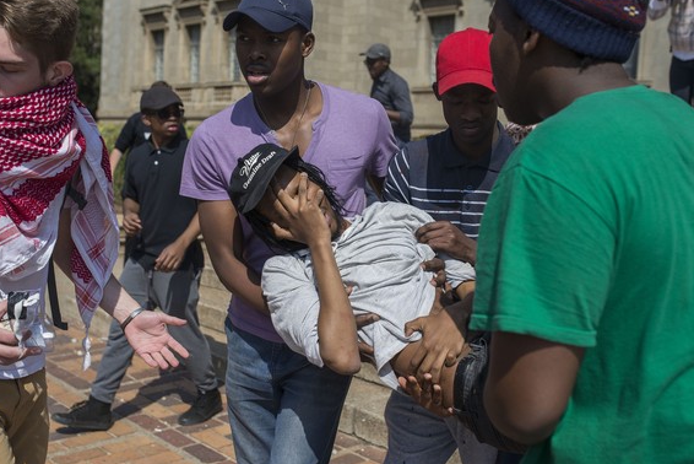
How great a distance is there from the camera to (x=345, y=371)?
97.6 inches

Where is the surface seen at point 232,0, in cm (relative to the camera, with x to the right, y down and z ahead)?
(-432, -871, 3026)

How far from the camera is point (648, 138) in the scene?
1.48 metres

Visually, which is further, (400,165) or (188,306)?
(188,306)

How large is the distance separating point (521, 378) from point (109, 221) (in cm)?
200

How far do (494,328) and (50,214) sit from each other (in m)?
1.88

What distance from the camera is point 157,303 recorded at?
6236 mm

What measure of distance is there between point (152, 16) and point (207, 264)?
27.2m

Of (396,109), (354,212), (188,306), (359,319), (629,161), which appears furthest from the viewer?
(396,109)

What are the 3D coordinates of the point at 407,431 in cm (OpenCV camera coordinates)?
(24, 79, 323)

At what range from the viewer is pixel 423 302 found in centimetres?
255

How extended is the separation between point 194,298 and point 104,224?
129 inches

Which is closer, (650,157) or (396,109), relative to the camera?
(650,157)

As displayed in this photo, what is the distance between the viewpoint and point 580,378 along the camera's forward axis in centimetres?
154

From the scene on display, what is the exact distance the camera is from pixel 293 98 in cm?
311

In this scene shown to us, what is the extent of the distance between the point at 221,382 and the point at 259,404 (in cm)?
386

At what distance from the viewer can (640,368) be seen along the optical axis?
59.3 inches

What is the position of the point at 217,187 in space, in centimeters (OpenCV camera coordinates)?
(-48, -17, 299)

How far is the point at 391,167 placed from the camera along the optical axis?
3335 millimetres

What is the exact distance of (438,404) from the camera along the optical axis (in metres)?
2.19

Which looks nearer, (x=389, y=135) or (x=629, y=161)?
(x=629, y=161)

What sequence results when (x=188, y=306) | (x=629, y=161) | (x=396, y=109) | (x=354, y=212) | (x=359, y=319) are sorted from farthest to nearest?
(x=396, y=109) > (x=188, y=306) > (x=354, y=212) > (x=359, y=319) > (x=629, y=161)

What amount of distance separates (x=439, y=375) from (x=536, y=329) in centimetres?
80
